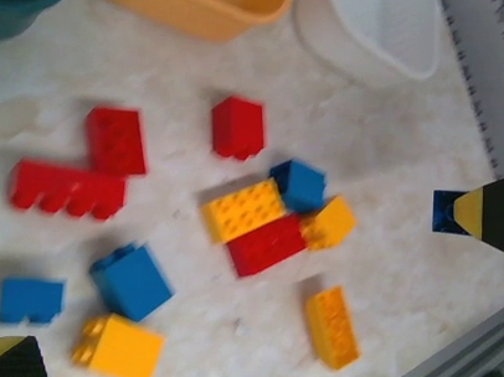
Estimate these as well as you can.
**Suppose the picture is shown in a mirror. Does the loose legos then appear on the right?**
yes

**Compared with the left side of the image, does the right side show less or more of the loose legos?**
less

